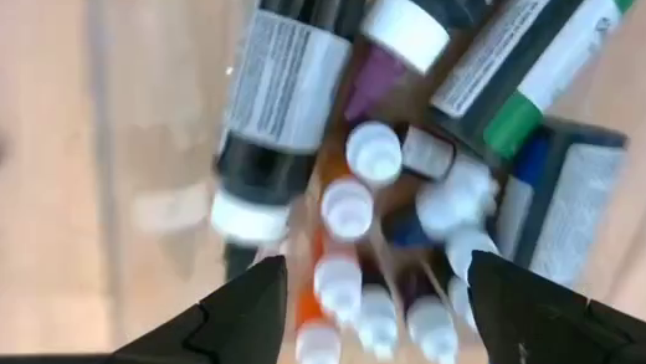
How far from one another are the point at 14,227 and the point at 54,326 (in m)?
0.05

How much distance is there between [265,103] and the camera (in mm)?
117

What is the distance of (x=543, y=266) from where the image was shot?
145mm

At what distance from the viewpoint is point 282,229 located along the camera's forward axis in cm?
14.0

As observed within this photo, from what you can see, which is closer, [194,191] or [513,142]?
[513,142]

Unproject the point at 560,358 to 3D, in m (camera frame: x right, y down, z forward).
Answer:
(0.040, 0.030, 0.065)

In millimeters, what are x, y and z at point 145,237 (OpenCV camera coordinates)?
(-74, 23, 170)

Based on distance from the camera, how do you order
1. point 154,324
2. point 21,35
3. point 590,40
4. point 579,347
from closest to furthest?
point 579,347, point 590,40, point 21,35, point 154,324

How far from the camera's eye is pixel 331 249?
0.469 ft

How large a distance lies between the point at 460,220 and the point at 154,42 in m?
0.13

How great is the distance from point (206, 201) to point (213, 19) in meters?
0.07

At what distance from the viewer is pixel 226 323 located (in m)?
0.07

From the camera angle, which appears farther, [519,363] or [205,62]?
[205,62]

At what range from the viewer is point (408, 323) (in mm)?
162

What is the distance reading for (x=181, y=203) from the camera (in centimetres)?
16.6

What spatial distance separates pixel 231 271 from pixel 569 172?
12.6 cm

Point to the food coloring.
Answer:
[359, 251]

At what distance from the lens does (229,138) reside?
0.414ft
